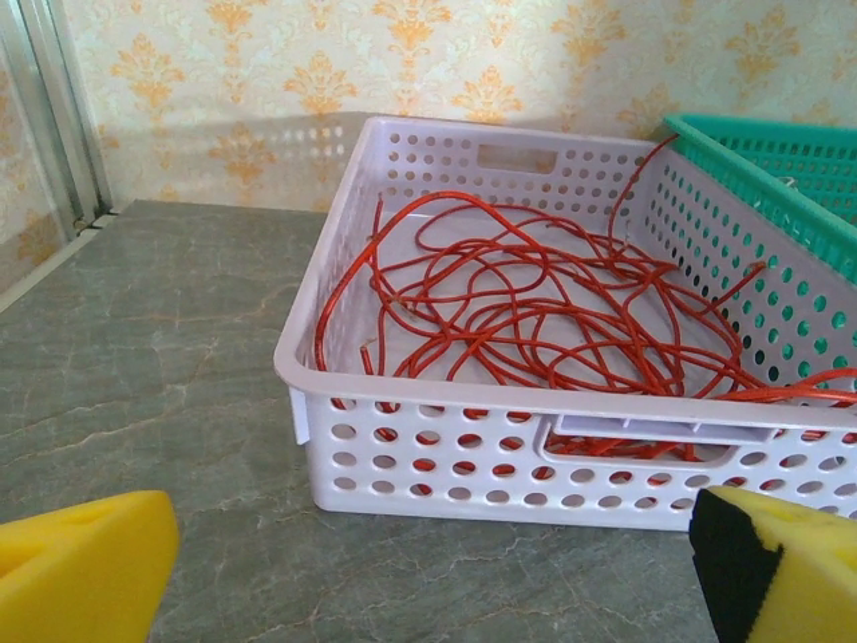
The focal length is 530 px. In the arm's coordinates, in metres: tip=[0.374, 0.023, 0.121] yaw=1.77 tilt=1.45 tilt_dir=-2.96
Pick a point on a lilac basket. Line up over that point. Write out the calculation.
Lilac basket: at (442, 402)
Going straight down, the gripper lands: below the picture
Error right in the picture ≈ 0.007 m
Error up in the picture ≈ 0.063 m
Picture right, in the arm's axes = (cos(yaw), sin(yaw)) = (cos(1.77), sin(1.77)) = (-0.198, 0.980)
Picture up, in the arm's axes = (-sin(yaw), cos(yaw)) = (-0.980, -0.198)
Move = error right × picture right + error up × picture up = 0.007 × (-0.198, 0.980) + 0.063 × (-0.980, -0.198) = (-0.063, -0.006) m
New position = tip + move = (0.374, 0.023) + (-0.063, -0.006) = (0.311, 0.017) m
Distance to move = √((-0.063)² + (-0.006)²) = 0.063 m
Lined up already (within 0.02 m)? 0.063 ≥ 0.02, so no
